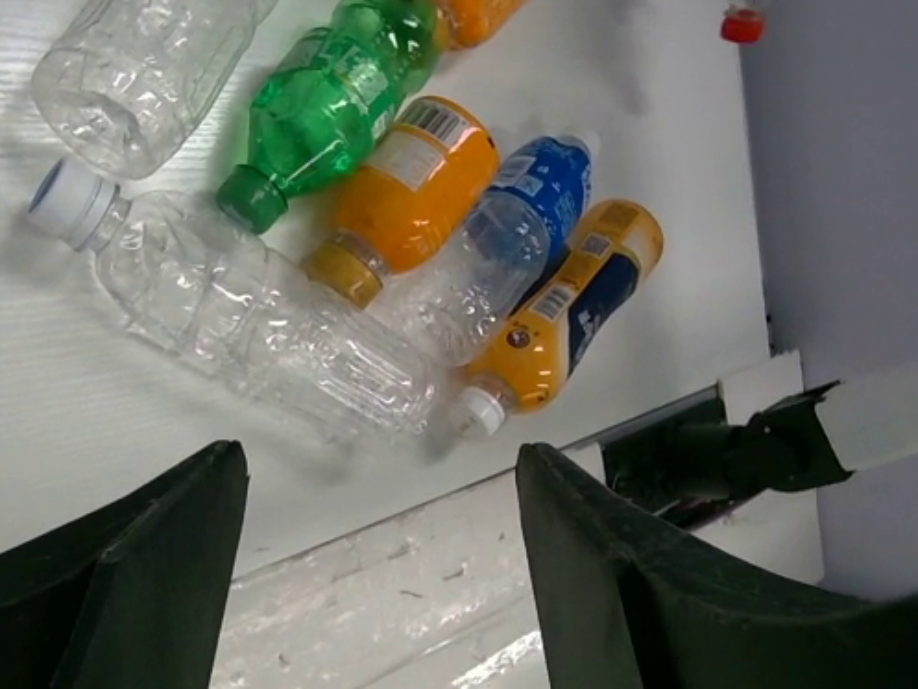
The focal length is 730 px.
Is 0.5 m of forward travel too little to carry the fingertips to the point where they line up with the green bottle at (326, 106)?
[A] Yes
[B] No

B

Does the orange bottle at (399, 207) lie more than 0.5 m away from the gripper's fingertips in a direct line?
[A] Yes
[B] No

B

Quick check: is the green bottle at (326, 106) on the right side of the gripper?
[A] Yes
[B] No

B

